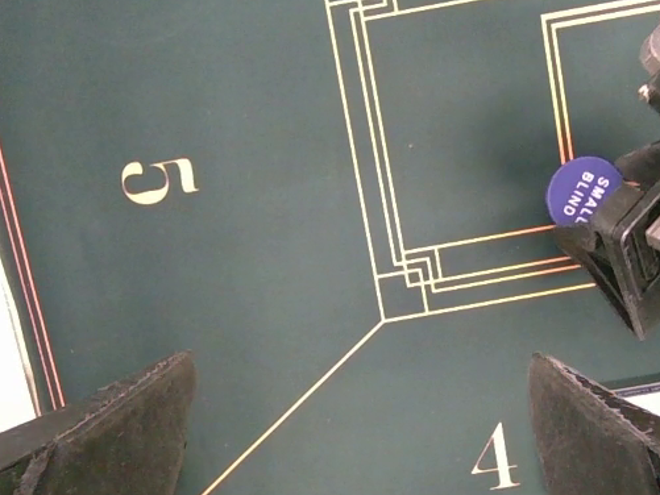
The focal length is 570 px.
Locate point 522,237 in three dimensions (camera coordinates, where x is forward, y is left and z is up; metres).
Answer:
(0.336, -0.118, 0.006)

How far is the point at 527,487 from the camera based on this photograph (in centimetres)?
34.8

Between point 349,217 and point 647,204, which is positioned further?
point 349,217

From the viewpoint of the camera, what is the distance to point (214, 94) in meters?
0.35

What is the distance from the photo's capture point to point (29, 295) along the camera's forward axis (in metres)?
0.37

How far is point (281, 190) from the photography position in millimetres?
350

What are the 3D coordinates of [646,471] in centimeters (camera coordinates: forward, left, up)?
(7.6, -4.6, -3.3)

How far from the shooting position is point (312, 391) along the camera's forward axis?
0.36 m

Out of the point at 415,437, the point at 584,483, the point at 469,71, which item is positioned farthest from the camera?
the point at 415,437

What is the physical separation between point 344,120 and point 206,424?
21.0 centimetres

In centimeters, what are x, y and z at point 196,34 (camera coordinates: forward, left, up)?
(34.9, 7.7, 12.5)

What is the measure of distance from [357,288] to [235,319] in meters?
0.08

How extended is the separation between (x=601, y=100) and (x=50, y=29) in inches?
13.02

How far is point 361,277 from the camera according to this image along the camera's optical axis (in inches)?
13.74

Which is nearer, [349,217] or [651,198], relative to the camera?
[651,198]

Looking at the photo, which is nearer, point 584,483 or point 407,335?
point 584,483

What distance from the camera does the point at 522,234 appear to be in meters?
0.34

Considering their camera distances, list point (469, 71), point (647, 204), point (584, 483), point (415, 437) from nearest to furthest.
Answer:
point (584, 483) < point (647, 204) < point (469, 71) < point (415, 437)

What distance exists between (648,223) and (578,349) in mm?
155

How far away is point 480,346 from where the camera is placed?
0.34 metres

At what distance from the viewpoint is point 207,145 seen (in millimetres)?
353

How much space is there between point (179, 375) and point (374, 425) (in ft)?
0.79

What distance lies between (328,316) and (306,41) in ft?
0.54
